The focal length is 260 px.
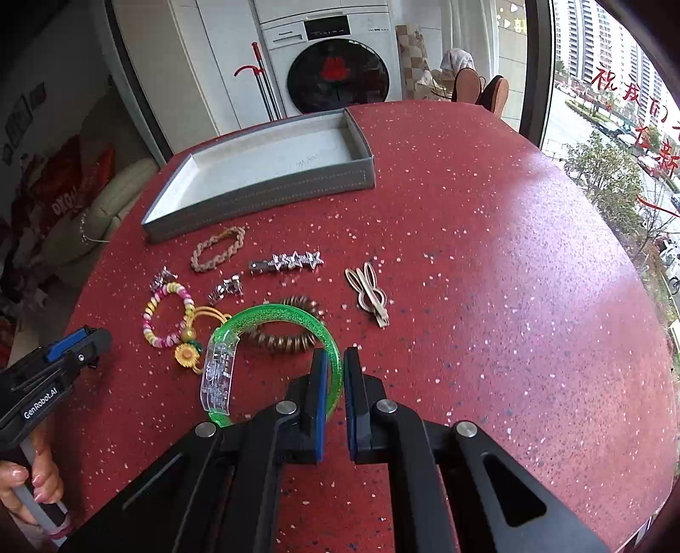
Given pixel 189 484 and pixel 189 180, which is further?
pixel 189 180

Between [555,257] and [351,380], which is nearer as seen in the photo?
[351,380]

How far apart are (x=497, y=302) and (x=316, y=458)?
169 millimetres

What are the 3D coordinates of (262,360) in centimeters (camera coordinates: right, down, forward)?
(-4.9, 4.9, 17.4)

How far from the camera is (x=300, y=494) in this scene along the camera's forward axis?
11.9 cm

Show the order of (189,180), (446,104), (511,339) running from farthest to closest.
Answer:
(446,104), (189,180), (511,339)

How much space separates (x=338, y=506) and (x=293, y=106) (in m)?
1.45

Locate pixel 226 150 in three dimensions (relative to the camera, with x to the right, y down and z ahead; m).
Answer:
(-0.189, -0.249, 0.391)

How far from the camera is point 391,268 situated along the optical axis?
0.20 m

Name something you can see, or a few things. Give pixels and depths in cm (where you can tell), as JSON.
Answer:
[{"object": "braided bracelet", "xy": [219, 249]}, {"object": "empty grey tray", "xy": [264, 194], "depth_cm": 25.7}, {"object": "speckled red table", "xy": [489, 255], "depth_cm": 19.0}, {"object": "brown bead bracelet", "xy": [285, 338]}, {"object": "star hair clip", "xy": [289, 262], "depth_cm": 21.1}, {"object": "beige rabbit clip", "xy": [370, 294], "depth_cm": 18.5}]

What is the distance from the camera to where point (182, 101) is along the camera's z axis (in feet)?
2.46

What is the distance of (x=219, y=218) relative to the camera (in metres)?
0.28

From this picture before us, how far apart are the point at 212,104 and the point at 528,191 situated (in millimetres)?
1194

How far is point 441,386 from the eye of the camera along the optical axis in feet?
0.47

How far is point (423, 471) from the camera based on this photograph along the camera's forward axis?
47 mm

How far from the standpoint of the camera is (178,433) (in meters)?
0.15

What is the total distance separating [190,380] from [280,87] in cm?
135.1

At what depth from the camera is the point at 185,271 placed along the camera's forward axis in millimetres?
244
